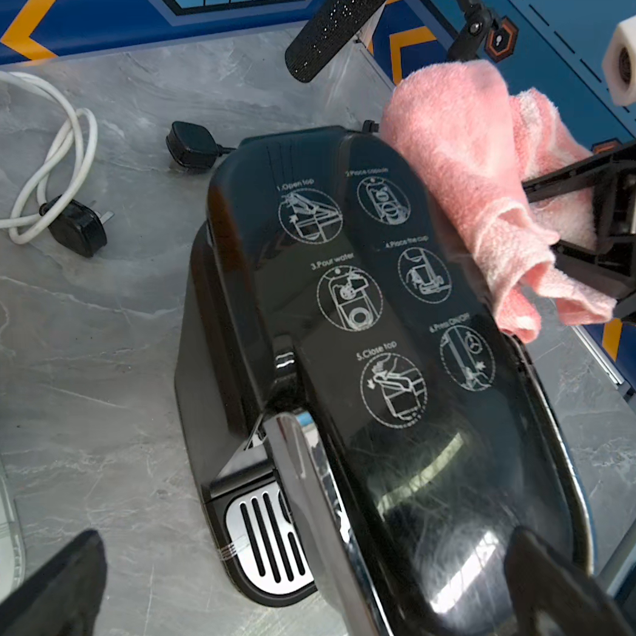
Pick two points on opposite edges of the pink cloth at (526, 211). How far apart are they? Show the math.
True span ≈ 14.2 cm
Edge pixels: (436, 65), (595, 322)
Apparent span = √((595 - 436)² + (322 - 65)²) = 302 px
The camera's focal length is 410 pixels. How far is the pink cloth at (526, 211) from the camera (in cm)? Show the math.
Depth = focal length × true span / apparent span = 410 × 14.2 / 302 = 19.3 cm
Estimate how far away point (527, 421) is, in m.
0.14
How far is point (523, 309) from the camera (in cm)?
16.6
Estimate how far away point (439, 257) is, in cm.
15.2
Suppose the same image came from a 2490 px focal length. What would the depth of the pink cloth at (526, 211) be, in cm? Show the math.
Depth = focal length × true span / apparent span = 2490 × 14.2 / 302 = 117.1 cm
